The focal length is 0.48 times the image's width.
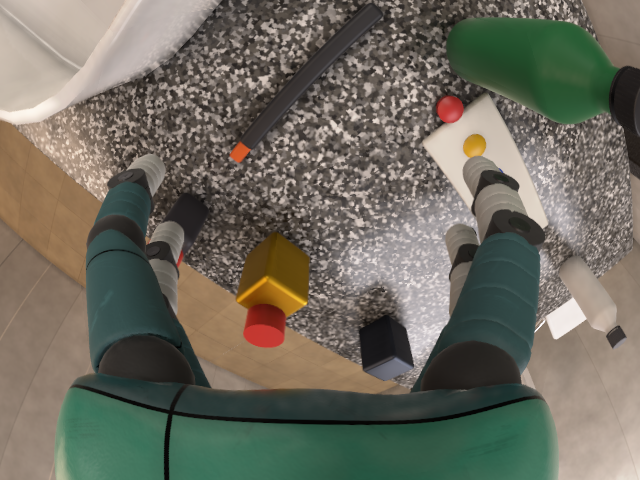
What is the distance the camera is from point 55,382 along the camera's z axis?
1192 mm

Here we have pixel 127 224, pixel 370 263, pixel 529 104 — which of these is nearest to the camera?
pixel 127 224

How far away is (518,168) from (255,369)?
2.358 metres

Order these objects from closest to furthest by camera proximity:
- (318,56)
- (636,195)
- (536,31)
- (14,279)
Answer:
(536,31), (318,56), (636,195), (14,279)

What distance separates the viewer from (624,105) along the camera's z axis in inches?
3.02

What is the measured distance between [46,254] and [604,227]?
2638 millimetres

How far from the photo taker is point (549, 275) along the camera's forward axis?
0.414 metres

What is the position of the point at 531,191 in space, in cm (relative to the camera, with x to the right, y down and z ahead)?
(26.0, -6.0, 31.1)

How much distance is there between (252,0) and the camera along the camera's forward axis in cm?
20.5

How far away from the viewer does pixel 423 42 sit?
0.746 feet

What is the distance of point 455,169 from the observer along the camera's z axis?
0.979 ft

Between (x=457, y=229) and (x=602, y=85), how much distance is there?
110 mm

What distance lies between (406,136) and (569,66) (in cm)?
19.0

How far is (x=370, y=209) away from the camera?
0.340 metres

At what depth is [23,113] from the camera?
13.1cm

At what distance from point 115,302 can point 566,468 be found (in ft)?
7.490

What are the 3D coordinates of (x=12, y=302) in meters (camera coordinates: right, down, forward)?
(-1.926, 0.391, 1.192)

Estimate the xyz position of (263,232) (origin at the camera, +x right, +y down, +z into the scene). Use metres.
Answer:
(-0.067, -0.009, 0.358)

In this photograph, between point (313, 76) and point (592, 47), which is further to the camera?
point (313, 76)

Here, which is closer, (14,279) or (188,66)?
(188,66)

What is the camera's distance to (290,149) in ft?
0.970

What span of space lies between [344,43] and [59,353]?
2.148 metres

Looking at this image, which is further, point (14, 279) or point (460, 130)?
point (14, 279)
